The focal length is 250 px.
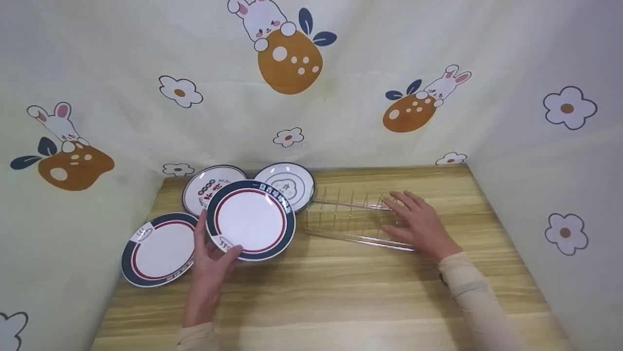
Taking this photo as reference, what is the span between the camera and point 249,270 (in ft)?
2.07

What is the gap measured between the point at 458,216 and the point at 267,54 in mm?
648

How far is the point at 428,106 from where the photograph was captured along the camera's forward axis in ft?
2.05

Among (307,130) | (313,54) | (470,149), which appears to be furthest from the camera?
(470,149)

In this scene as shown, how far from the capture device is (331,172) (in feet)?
2.75

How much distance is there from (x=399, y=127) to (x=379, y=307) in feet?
1.45

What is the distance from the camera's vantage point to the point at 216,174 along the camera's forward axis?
815mm

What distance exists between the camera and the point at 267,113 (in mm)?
629

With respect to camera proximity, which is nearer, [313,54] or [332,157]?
[313,54]

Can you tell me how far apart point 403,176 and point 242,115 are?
1.709ft

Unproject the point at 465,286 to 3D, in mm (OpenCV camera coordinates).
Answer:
(289, 215, 488)

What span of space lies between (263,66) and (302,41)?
98 mm

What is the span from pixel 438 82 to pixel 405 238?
0.36 meters

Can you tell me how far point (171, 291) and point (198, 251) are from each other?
21.1 cm

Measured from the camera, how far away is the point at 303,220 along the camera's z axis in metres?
0.72

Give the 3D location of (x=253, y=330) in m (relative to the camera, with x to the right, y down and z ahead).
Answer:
(-0.131, 0.331, 0.538)

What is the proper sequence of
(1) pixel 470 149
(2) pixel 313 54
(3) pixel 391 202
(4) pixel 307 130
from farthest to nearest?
1. (1) pixel 470 149
2. (4) pixel 307 130
3. (3) pixel 391 202
4. (2) pixel 313 54

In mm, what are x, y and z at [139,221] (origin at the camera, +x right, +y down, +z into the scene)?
(-489, 132, 705)

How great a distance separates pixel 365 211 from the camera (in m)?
0.73

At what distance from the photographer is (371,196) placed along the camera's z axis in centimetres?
75.4

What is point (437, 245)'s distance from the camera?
54.1cm

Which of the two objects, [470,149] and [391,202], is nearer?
[391,202]

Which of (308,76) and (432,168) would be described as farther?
(432,168)
